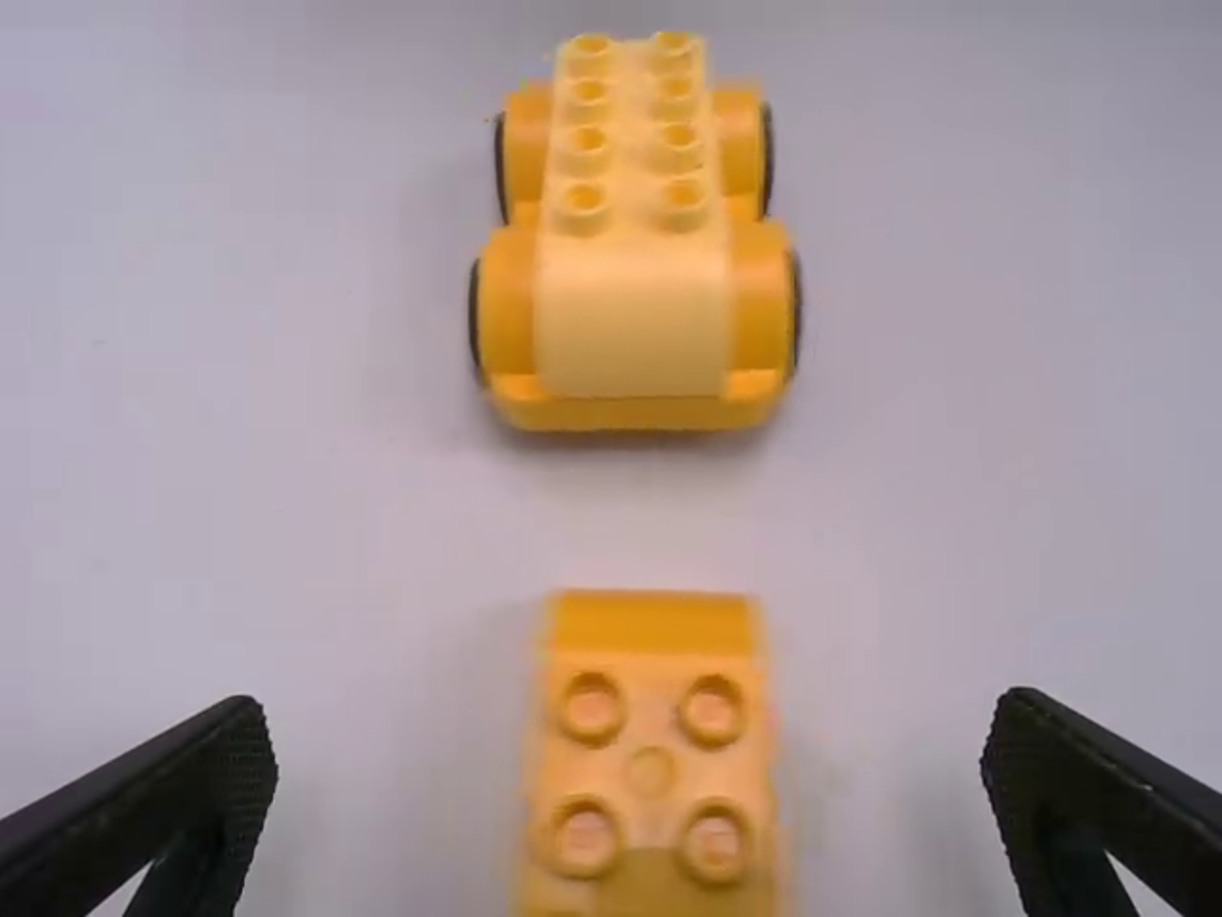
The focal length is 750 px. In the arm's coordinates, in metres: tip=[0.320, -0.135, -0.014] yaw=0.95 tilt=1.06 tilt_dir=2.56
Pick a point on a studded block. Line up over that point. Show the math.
Studded block: pixel (650, 767)
Where the gripper would land: (631, 738)
Error right in the image ≈ 0.003 m
Error up in the image ≈ -0.004 m
Image right, in the arm's axes = (cos(yaw), sin(yaw)) = (cos(0.95), sin(0.95)) = (0.582, 0.813)
Image up, in the arm's axes = (-sin(yaw), cos(yaw)) = (-0.813, 0.582)
Move = error right × image right + error up × image up = 0.003 × (0.582, 0.813) + (-0.004) × (-0.813, 0.582) = (0.005, 0.000) m
Goal = tip + move = (0.320, -0.135) + (0.005, 0.000) = (0.325, -0.135) m
Length of the move = √(0.005² + 0.000²) = 0.005 m
Lined up to begin with (within 0.02 m)? 0.005 < 0.02, so yes
